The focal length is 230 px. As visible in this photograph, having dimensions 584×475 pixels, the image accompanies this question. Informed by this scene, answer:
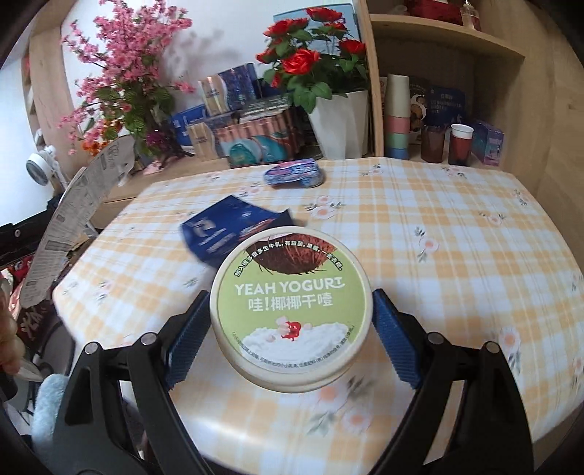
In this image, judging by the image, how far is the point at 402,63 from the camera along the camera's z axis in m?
0.535

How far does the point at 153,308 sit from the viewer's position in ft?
0.893

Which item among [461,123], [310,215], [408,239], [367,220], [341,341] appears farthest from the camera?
[461,123]

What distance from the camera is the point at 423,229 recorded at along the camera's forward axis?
29.8cm

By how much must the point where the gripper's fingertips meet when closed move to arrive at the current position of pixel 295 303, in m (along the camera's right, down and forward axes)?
(0.000, -0.005, -0.029)

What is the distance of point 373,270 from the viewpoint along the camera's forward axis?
26.2 centimetres

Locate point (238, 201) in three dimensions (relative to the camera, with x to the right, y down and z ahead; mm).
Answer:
(-98, -60, 394)

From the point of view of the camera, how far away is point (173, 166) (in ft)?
2.970

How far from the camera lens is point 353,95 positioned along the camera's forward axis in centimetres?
43.0

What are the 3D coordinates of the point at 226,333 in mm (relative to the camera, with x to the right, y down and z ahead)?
(-29, 44, 91)

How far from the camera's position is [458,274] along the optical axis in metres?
0.225

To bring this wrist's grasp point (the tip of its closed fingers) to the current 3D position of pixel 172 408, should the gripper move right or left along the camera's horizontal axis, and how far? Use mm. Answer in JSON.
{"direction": "left", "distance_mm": 36}

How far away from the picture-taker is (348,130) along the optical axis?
19.53 inches

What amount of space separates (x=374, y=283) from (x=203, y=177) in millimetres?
564

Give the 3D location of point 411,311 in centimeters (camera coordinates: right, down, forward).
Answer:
(12.8, 8.3, 20.9)

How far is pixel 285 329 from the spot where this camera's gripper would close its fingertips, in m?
0.037

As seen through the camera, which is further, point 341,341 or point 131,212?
point 131,212

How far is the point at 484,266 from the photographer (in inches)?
8.63

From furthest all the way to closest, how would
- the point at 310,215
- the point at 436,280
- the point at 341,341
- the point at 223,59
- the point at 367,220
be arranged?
the point at 223,59, the point at 310,215, the point at 367,220, the point at 436,280, the point at 341,341

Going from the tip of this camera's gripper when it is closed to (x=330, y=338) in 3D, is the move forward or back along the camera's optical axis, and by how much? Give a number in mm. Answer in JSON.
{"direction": "back", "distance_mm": 40}

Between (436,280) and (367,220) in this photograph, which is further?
(367,220)

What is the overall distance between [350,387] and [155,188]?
2.553 ft

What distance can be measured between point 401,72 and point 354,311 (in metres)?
0.825

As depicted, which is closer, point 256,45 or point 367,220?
point 367,220

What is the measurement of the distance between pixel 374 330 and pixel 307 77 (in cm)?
48.5

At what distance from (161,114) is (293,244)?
121.4 centimetres

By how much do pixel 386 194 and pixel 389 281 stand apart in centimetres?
19.3
